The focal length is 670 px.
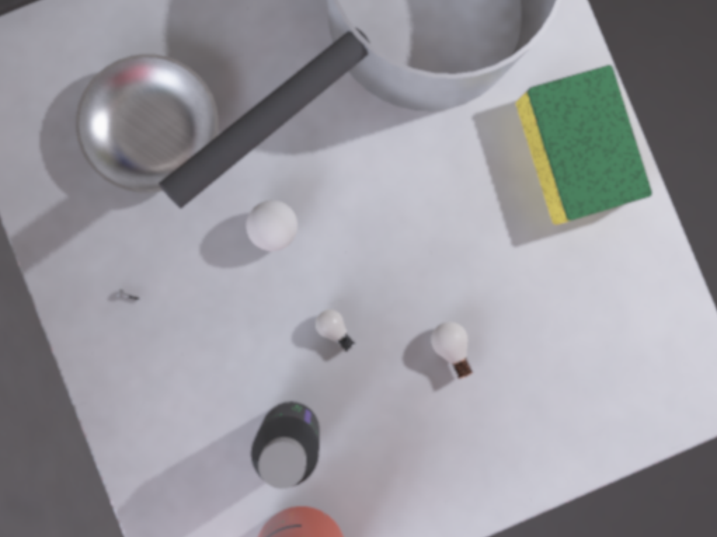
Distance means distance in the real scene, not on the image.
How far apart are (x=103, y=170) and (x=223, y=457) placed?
0.245 meters

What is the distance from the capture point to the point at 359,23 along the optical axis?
21.65 inches

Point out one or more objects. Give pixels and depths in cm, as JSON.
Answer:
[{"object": "bowl", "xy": [143, 121], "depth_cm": 53.9}, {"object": "pot", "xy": [413, 17], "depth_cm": 55.2}, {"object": "bulb", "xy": [452, 347], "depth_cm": 52.2}]

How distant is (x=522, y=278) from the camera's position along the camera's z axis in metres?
0.554

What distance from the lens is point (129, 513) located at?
533mm

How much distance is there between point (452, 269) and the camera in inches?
21.72

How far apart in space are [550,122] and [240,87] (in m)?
0.250

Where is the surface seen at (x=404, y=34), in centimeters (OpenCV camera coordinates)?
(3.8, -19.4, 55.2)

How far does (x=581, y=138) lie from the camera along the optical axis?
521 millimetres

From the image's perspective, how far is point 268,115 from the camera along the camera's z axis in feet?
1.435

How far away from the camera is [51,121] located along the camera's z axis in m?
0.539

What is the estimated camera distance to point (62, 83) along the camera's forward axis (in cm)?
54.0

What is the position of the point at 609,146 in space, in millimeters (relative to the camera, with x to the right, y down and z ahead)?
(196, -95, 522)
